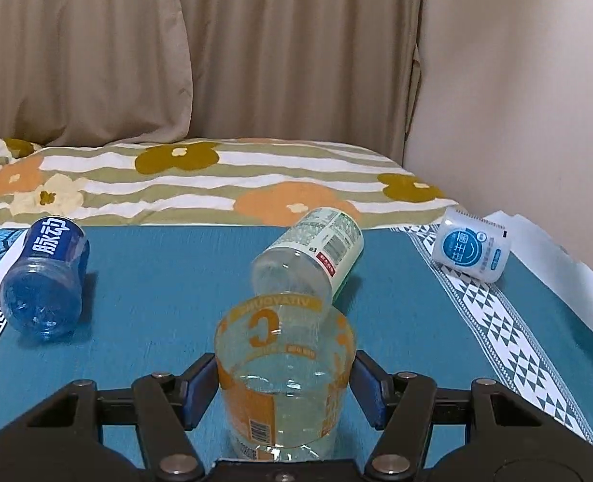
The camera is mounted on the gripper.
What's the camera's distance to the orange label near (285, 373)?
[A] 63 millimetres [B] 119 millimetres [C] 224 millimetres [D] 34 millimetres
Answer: B
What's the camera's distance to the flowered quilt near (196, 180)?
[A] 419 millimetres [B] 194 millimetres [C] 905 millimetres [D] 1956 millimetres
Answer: C
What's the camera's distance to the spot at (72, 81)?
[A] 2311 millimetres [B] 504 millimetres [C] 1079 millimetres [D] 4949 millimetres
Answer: C
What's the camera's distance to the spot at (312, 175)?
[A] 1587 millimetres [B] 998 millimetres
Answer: B
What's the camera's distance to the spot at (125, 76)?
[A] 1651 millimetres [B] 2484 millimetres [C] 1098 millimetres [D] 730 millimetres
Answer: C
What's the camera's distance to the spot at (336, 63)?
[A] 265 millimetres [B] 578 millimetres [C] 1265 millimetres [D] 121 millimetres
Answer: C
